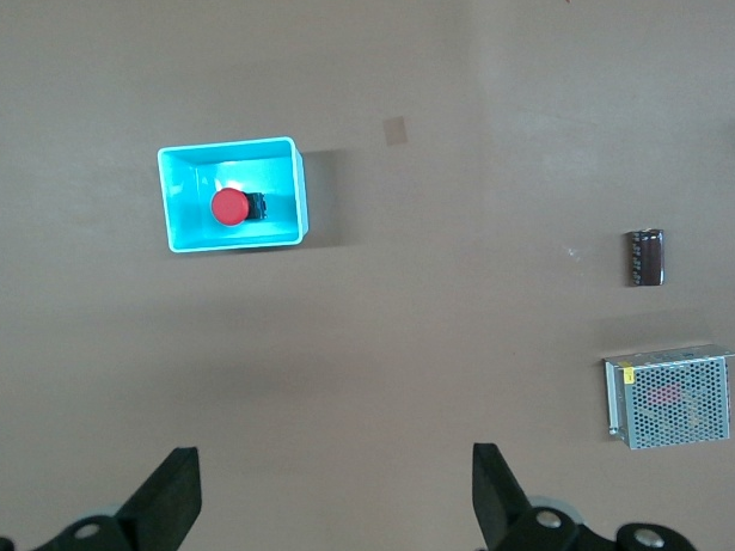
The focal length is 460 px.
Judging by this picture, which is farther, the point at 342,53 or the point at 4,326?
the point at 4,326

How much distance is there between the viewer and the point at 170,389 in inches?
23.00

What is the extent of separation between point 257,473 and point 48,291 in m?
0.352

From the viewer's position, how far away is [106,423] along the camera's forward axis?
1.957ft

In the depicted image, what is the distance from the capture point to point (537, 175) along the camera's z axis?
1.714 feet

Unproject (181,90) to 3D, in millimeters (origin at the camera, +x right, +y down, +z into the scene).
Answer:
(-216, -215, 536)

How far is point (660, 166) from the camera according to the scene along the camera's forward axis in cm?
51.2

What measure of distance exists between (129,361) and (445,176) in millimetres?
452

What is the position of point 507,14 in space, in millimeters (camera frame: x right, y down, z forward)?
(152, -284, 503)

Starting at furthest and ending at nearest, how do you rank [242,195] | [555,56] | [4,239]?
1. [4,239]
2. [555,56]
3. [242,195]

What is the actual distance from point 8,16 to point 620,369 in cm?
80.6

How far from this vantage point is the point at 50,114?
1.802 feet

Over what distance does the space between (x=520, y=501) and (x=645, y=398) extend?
0.487 meters

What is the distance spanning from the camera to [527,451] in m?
0.564

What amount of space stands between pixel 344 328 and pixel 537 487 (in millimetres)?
312

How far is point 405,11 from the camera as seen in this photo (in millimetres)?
510

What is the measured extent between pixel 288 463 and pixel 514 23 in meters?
0.583

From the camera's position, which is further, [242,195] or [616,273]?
[616,273]

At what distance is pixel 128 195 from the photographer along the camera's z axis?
55.6cm

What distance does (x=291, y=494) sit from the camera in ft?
1.944

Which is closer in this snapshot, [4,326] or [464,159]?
[464,159]

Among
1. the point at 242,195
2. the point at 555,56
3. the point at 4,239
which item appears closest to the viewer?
the point at 242,195

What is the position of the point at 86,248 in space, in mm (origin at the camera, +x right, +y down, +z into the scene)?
(-347, -34, 568)
